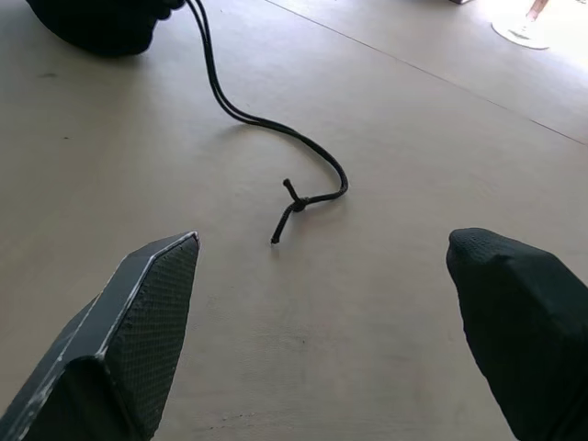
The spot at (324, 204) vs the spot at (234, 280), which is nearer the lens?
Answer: The spot at (234, 280) is closer to the camera.
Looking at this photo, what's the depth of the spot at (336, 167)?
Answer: The spot at (336, 167) sits about 19.4 cm away.
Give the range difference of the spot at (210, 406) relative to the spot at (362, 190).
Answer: Looks like -7.7 cm.
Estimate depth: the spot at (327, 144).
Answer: Estimated at 20.8 cm.
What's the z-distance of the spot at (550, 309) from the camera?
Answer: It's roughly 6.1 cm from the lens.
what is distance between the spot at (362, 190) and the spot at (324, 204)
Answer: Best guess: 2.5 cm.
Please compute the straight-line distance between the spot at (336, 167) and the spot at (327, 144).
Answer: My estimate is 2.1 cm.
